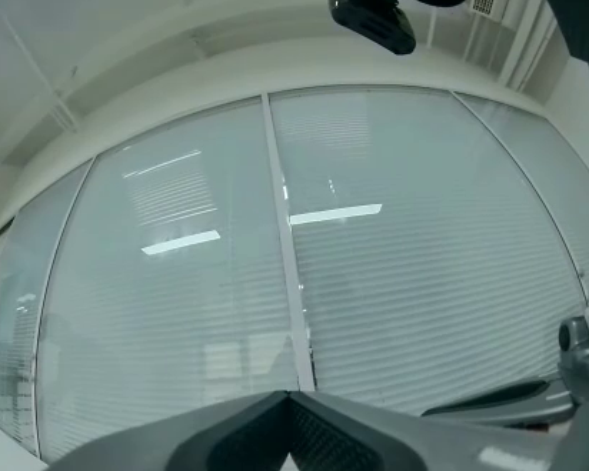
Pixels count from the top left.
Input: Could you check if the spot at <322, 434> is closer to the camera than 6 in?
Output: yes
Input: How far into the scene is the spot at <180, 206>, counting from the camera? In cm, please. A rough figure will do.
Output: Roughly 69 cm from the viewpoint.
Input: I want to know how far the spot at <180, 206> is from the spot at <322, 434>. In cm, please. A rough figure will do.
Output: About 77 cm.
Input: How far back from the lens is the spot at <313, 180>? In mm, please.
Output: Close to 695 mm.
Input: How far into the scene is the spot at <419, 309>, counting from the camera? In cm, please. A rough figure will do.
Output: 46 cm, roughly.
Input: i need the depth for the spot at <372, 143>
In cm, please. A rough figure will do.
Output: Estimated at 78 cm.
